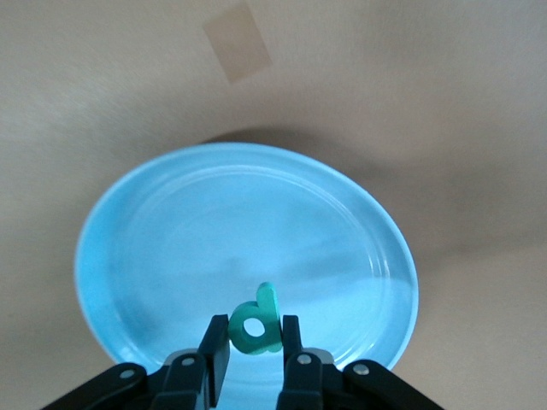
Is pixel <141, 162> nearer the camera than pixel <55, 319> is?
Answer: yes
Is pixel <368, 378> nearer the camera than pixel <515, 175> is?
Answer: yes
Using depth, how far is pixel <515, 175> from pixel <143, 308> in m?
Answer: 0.232 m
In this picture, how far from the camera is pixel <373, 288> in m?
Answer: 0.196 m
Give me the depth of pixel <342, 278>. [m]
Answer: 0.198 m
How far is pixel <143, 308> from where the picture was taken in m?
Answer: 0.215 m
